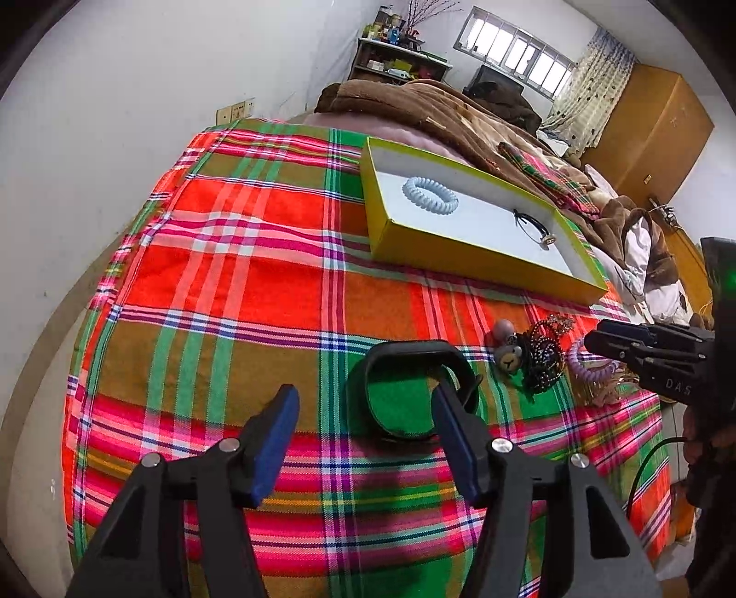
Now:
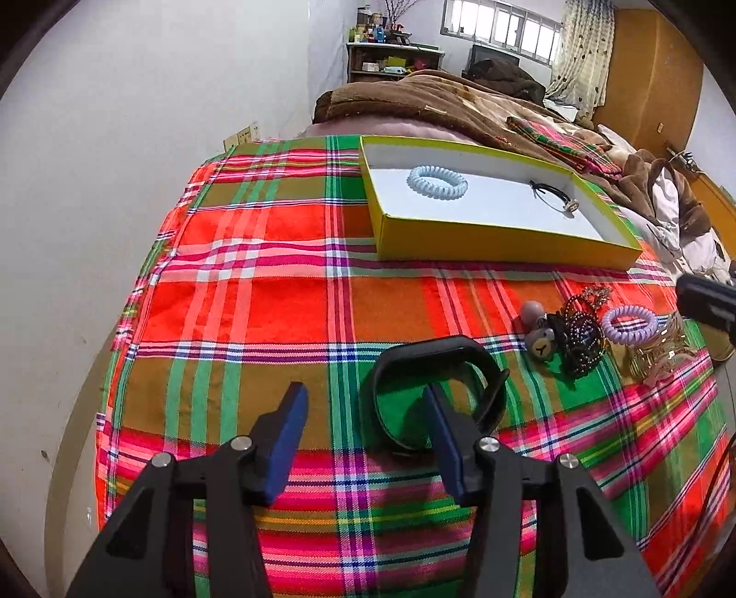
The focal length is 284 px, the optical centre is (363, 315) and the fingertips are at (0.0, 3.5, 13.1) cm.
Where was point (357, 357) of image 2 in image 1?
[347, 348]
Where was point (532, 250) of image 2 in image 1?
[508, 274]
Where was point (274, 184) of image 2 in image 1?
[276, 166]
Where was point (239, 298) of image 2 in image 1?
[235, 274]
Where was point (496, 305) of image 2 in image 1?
[471, 318]
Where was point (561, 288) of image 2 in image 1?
[529, 312]
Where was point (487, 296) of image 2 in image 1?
[465, 308]
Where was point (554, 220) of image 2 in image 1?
[530, 250]
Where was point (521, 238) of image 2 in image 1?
[500, 262]
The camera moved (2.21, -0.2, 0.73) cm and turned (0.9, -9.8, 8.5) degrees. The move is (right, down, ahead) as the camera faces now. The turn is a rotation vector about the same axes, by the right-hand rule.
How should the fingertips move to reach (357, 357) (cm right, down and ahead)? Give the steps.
In image 1: (347, 348)
Lens distortion: small
Without the rotation = (347, 348) rotated by (-0.9, 9.8, -8.5) degrees = (401, 351)
Shift in x = 401 - 357 = 44 px
Pixels from centre = 401 - 363 = 38 px
Depth = (focal length * move right - pixels from centre * move ahead) / shift = (284 * 2.21 - 38 * 0.73) / 44 = (627.64 - 27.74) / 44 = 599.9 / 44 = 13.6 cm
Right of the camera = (x - centre x) * depth / focal length = (357 - 363) * 13.6 / 284 = -0.3 cm
Down from the camera = (y - centre y) * depth / focal length = (357 - 315) * 13.6 / 284 = 2.0 cm
From the fingertips = (right, down, depth) - fingertips = (-0.3, 2.0, 13.6) - (0.0, 3.5, 13.1) = (-0.3, -1.5, 0.5) cm
Between the fingers? maybe
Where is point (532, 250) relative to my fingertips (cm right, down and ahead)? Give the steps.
In image 1: (508, 274)
Lens distortion: too large to triangulate
Depth by eye ≈ 17.2 cm
Right of the camera ≈ 12.1 cm
Down from the camera ≈ -4.7 cm
From the fingertips = (right, down, depth) - fingertips = (12.1, -4.7, 17.2) - (0.0, 3.5, 13.1) = (12.1, -8.2, 4.1) cm
Between the fingers? no
